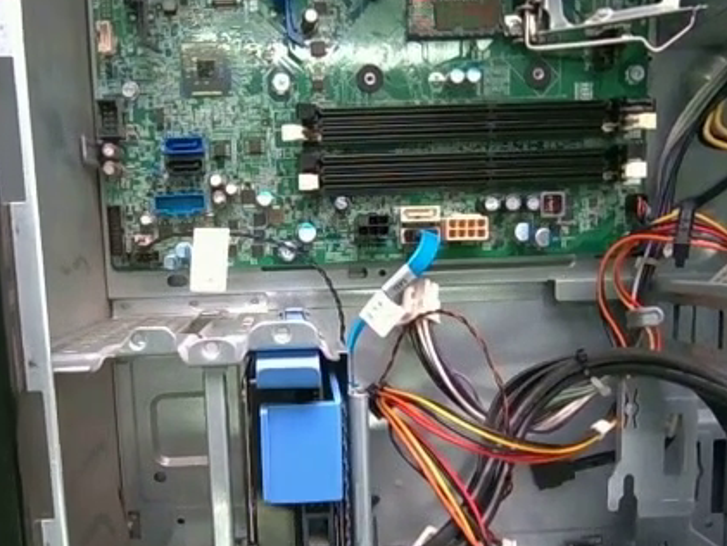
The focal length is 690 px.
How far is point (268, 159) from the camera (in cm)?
30.2
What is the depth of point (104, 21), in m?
0.287
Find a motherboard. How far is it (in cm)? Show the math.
Location: (385, 94)
Endpoints: (97, 94), (645, 87)
Apparent size = √((645 − 97)² + (94 − 87)²) = 548 px
Actual size ≈ 24.2 cm
Depth = focal length × actual size ÷ apparent size = 690 × 24.2 ÷ 548 = 30.5 cm
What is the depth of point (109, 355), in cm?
17.3
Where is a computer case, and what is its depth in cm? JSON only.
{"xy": [57, 178], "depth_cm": 25.2}
